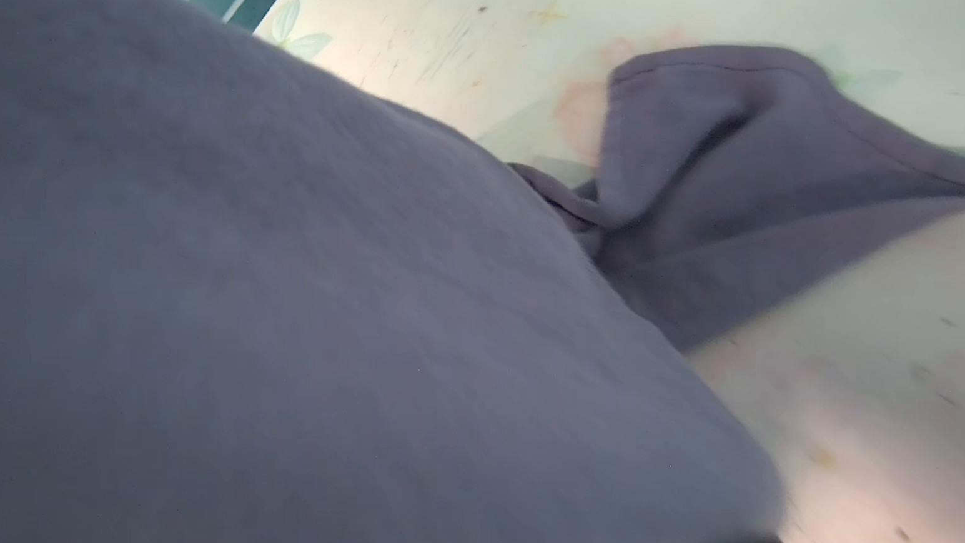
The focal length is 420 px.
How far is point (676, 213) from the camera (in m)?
0.228
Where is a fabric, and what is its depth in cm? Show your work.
Location: (753, 183)
Endpoints: (719, 46), (826, 275)
Apparent size = √((826 − 719)² + (275 − 46)²) = 253 px
Physical size ≈ 13.4 cm
Distance = focal length × physical size / apparent size = 420 × 13.4 / 253 = 22.2 cm
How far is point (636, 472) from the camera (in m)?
0.090
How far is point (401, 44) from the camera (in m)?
0.380
